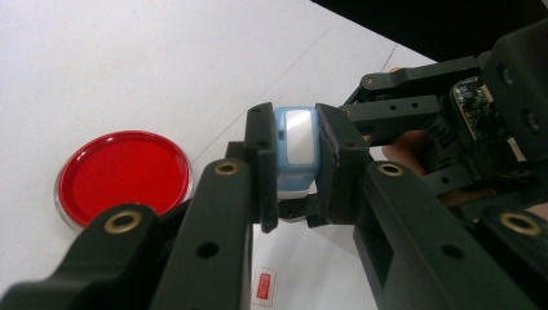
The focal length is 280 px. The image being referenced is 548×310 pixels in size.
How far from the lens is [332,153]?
87mm

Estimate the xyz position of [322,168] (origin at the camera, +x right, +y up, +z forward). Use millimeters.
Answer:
(17, -5, 98)

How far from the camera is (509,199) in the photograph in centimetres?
11.5

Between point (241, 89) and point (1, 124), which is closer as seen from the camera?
point (1, 124)

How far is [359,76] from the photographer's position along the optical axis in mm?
339

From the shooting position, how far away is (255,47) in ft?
1.066

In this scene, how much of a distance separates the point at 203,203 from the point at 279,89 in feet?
0.783

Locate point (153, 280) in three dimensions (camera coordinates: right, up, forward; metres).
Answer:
(-0.027, -0.028, 0.062)

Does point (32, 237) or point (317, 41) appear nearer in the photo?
point (32, 237)

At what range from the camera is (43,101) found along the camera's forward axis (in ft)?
0.697

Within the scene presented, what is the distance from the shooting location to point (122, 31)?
0.283 metres

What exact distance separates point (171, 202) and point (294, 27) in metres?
0.295

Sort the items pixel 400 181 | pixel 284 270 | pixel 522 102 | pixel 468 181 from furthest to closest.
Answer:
pixel 284 270 → pixel 468 181 → pixel 522 102 → pixel 400 181

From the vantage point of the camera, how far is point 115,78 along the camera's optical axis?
24.5 centimetres

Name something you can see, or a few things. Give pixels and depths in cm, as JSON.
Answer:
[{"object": "small blue-and-white block", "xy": [295, 145], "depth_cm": 10.1}, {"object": "red dish", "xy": [122, 176], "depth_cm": 18.0}]

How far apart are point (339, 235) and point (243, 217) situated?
16.2cm

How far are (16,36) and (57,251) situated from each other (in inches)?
8.15

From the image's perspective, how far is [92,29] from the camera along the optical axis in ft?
0.899
